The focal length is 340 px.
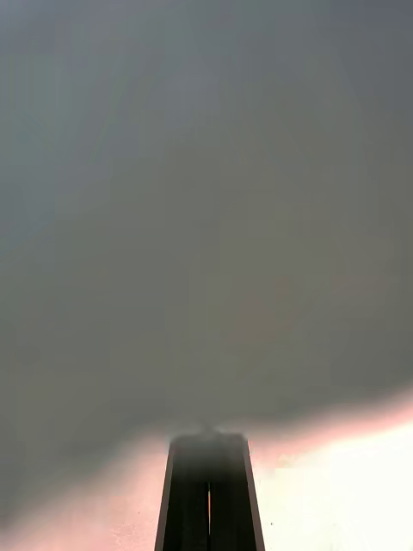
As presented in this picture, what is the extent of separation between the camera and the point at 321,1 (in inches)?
3.32
